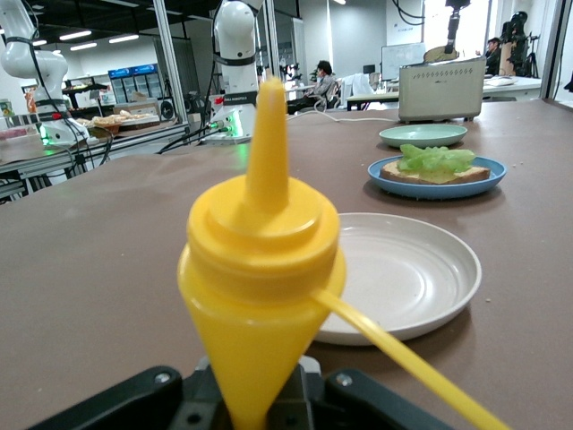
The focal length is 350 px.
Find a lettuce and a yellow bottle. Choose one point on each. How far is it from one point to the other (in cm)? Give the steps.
Lettuce: pixel (436, 165), depth ≈ 49.2 cm
Yellow bottle: pixel (261, 250), depth ≈ 7.6 cm
Offset in the image plane ≈ 23.1 cm
Depth offset = 49.2 - 7.6 = 41.6 cm
Total distance = sqrt(offset in the image plane^2 + depth offset^2) = sqrt(23.1^2 + 41.6^2) = 47.6 cm
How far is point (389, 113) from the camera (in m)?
1.425
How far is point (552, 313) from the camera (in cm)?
24.7
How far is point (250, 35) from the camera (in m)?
1.058
